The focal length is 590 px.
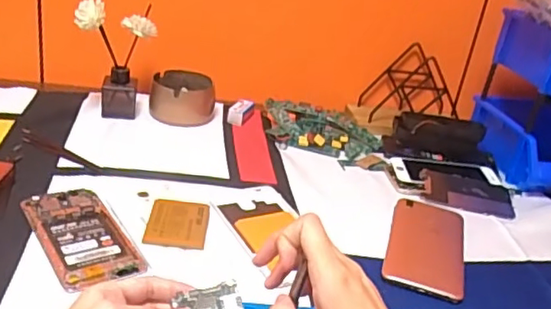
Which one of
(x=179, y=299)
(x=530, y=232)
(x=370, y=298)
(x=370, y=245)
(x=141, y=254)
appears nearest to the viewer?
(x=370, y=298)

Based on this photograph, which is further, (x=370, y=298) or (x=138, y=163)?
(x=138, y=163)

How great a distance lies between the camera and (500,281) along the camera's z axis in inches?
22.20

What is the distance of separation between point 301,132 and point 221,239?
261 mm

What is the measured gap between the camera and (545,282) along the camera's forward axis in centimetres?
57.2

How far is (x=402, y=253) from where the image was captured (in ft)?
1.871

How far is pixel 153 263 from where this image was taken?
0.501 meters

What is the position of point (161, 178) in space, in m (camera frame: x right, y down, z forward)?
(-0.125, 0.027, 0.645)

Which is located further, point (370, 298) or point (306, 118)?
point (306, 118)

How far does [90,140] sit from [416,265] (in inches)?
15.82

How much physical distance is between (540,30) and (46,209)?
0.607m

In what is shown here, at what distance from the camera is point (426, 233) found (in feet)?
1.987

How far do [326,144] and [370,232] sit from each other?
0.622ft

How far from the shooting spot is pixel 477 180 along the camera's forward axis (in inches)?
29.05

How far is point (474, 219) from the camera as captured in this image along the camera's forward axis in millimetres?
653

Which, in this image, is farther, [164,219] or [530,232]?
[530,232]

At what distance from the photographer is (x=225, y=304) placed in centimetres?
39.8

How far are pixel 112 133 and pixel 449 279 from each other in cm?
43.1

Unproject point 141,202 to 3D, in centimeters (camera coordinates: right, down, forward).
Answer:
(-13.4, 4.8, 58.4)

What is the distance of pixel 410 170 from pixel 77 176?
392 mm

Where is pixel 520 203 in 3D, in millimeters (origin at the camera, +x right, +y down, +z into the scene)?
(297, 59, 710)

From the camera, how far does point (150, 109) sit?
79.0 cm

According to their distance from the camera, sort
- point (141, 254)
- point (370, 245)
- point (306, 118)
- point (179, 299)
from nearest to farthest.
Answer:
point (179, 299) < point (141, 254) < point (370, 245) < point (306, 118)
